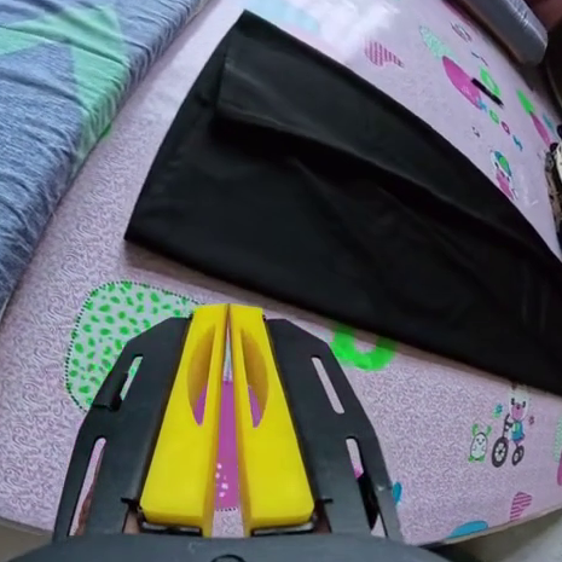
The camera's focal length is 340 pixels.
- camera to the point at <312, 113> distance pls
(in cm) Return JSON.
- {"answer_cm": 45.2}
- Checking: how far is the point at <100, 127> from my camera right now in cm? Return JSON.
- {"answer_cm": 29.2}
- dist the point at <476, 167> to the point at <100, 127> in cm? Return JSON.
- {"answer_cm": 66.5}
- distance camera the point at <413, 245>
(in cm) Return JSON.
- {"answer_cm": 47.3}
